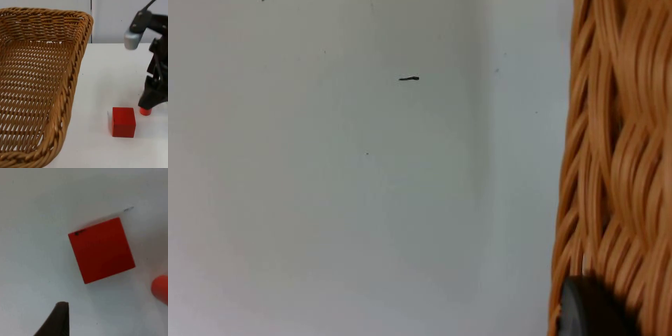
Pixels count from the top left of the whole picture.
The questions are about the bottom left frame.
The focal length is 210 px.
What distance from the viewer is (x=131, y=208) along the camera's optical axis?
0.802 ft

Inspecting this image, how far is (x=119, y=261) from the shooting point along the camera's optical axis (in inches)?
7.69

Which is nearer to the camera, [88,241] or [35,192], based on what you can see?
[88,241]

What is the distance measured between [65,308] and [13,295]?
0.499ft

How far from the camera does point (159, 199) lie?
0.246 meters

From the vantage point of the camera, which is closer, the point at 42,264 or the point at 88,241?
the point at 88,241

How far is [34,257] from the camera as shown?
239 mm

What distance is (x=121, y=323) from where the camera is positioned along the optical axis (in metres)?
0.245

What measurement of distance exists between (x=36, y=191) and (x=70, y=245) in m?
0.071

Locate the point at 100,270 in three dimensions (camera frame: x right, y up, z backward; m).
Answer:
(0.015, -0.017, -0.194)

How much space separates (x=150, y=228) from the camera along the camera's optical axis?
0.245 m

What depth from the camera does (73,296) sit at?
0.793 feet

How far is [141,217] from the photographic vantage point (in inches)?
9.64

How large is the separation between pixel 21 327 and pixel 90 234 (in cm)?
13.4

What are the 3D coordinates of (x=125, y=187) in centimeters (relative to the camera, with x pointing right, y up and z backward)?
(4.7, 7.2, -24.4)

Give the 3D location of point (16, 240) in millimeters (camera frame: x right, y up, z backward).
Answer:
(-75, 13, -238)

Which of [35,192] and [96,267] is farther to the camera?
[35,192]

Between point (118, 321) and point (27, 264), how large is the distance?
122 millimetres

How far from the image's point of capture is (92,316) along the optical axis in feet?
0.797

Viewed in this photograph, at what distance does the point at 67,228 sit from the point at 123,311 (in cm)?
11.4
